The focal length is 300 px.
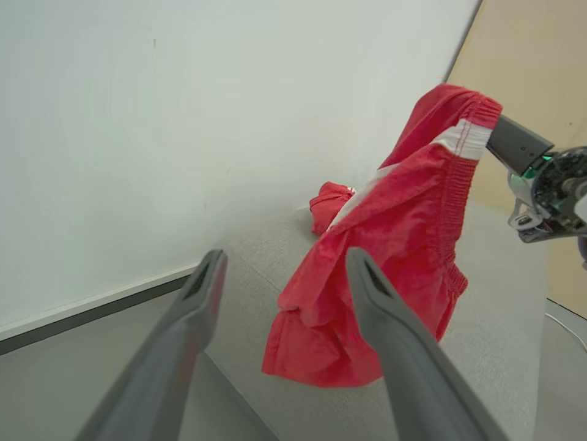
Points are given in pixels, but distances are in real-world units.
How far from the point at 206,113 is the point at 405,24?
844 mm

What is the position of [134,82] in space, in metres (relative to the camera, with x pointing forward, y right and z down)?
(0.523, -0.281, -0.243)

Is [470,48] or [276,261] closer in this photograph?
[276,261]

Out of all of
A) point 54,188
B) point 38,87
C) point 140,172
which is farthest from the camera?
point 140,172

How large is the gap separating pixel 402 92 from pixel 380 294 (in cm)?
144.3

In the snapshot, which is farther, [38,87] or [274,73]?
[274,73]

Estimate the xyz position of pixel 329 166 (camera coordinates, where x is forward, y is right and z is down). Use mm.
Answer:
(1176, 141, -208)

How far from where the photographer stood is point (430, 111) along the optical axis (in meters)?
0.214

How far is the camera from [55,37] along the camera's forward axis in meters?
0.412

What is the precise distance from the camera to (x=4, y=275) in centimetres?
49.6

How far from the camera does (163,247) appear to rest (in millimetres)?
751

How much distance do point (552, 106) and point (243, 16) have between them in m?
1.213

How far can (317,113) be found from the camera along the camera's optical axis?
95.7cm

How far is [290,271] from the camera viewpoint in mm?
485

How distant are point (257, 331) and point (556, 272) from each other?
1471mm

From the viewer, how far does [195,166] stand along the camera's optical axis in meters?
0.708

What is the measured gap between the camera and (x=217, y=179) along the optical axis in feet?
2.558

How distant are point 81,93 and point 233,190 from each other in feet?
1.414

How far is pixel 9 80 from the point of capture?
0.395 m

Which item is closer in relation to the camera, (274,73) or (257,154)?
(274,73)

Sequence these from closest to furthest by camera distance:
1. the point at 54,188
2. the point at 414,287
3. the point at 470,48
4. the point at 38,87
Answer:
the point at 414,287 → the point at 38,87 → the point at 54,188 → the point at 470,48

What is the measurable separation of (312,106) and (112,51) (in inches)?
22.37

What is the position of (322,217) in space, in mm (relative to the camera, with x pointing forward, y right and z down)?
(514, 50, -4)
